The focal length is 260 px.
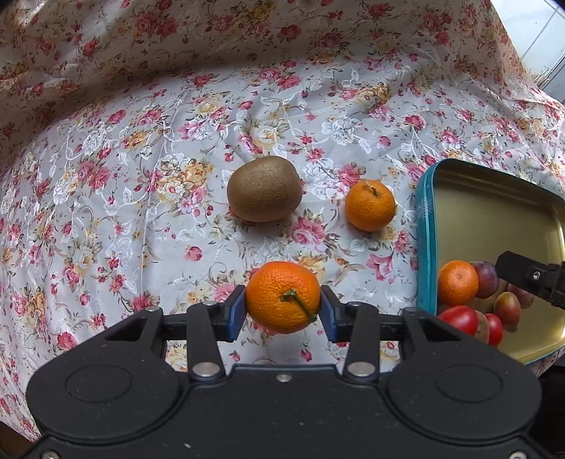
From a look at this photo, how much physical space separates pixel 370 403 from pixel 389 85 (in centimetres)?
33.1

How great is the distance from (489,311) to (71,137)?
53.3cm

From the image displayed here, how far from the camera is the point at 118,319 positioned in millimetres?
188

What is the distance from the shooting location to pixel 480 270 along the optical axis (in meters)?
0.19

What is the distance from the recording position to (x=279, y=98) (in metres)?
0.27

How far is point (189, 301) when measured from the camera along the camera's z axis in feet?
0.65

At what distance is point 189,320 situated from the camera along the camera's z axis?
87mm

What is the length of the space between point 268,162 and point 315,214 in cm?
6.3

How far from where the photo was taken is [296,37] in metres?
0.27

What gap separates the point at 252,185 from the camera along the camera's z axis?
18.7cm

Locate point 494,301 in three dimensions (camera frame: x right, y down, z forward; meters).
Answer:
(0.222, 0.076, 0.205)

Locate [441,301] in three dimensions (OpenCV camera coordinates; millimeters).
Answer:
(136, 62, 195)

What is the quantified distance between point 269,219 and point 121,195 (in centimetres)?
15.3

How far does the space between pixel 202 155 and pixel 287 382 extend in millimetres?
228

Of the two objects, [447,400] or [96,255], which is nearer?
[447,400]

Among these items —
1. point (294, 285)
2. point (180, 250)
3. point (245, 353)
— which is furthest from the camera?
point (180, 250)

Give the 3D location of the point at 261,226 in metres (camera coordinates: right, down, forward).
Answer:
(-0.020, -0.003, 0.220)

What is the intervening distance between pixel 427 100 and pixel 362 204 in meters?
0.22

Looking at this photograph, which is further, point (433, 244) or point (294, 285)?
point (433, 244)

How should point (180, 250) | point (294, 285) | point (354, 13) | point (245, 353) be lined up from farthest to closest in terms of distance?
1. point (354, 13)
2. point (180, 250)
3. point (245, 353)
4. point (294, 285)

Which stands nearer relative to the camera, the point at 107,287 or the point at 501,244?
the point at 107,287

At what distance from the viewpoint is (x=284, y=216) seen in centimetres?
20.7

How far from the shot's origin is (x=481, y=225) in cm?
23.0
